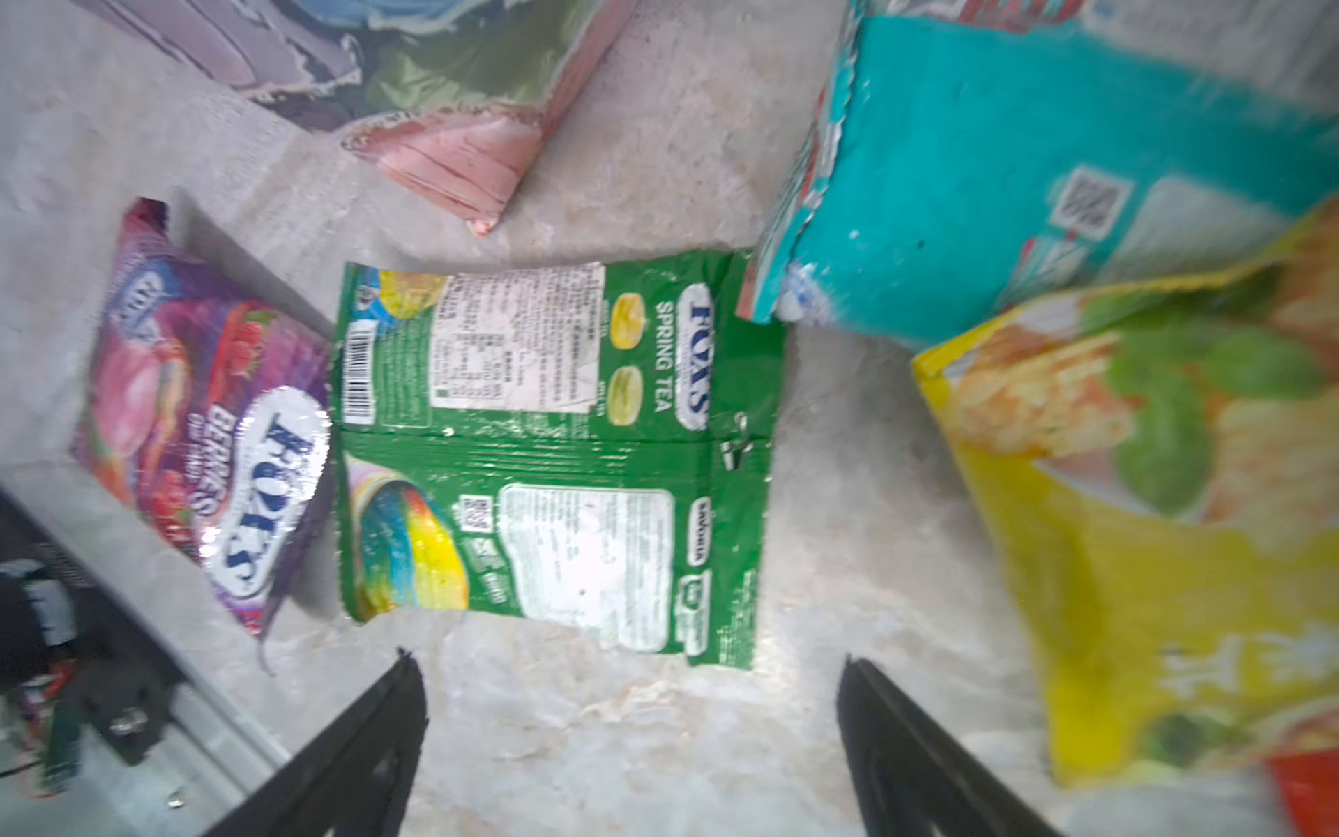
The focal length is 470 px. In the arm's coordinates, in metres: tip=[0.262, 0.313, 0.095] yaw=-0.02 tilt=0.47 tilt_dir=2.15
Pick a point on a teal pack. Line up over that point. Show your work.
Teal pack: at (1013, 181)
Where the gripper would land: (680, 566)
Error right in the image ≈ 0.080 m
Error up in the image ≈ 0.101 m
Image right, in the arm's axes = (cos(yaw), sin(yaw)) = (cos(-0.02), sin(-0.02)) = (1.000, -0.020)
Image up, in the arm's axes = (-sin(yaw), cos(yaw)) = (0.020, 1.000)
Move = error right × image right + error up × image up = 0.080 × (1.000, -0.020) + 0.101 × (0.020, 1.000) = (0.082, 0.099) m
Goal = tip + move = (0.262, 0.313) + (0.082, 0.099) = (0.344, 0.412) m
Distance to move = √(0.082² + 0.099²) = 0.129 m
Lined up before the move (within 0.02 m)? 0.129 ≥ 0.02, so no
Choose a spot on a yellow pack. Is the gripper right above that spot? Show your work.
Yellow pack: at (1159, 508)
Where the gripper would land: (680, 566)
Error right in the image ≈ 0.099 m
Error up in the image ≈ 0.035 m
Image right, in the arm's axes = (cos(yaw), sin(yaw)) = (cos(-0.02), sin(-0.02)) = (1.000, -0.020)
Image up, in the arm's axes = (-sin(yaw), cos(yaw)) = (0.020, 1.000)
Move = error right × image right + error up × image up = 0.099 × (1.000, -0.020) + 0.035 × (0.020, 1.000) = (0.100, 0.033) m
Goal = tip + move = (0.262, 0.313) + (0.100, 0.033) = (0.362, 0.346) m
Distance to move = √(0.100² + 0.033²) = 0.105 m
Lined up (within 0.02 m)? 0.105 ≥ 0.02, so no
